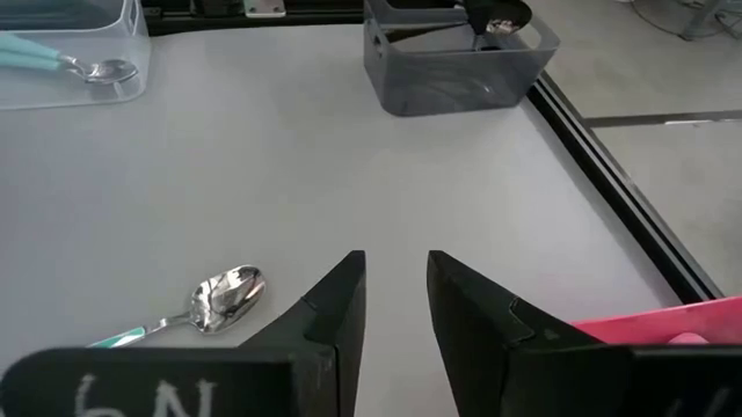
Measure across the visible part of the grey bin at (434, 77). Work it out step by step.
Real size ≈ 19.6 cm
Opposite edges: (365, 55), (539, 73)
Size in the image = √((539 − 365)² + (73 − 55)²) = 175 px
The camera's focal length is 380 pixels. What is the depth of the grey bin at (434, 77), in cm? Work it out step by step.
Distance = focal length × real size ÷ size in the image = 380 × 19.6 ÷ 175 = 42.6 cm
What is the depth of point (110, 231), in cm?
30.0
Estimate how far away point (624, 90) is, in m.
2.034
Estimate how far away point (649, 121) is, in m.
1.891
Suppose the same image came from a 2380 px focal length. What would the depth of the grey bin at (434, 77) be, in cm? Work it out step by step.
Distance = focal length × real size ÷ size in the image = 2380 × 19.6 ÷ 175 = 266.6 cm
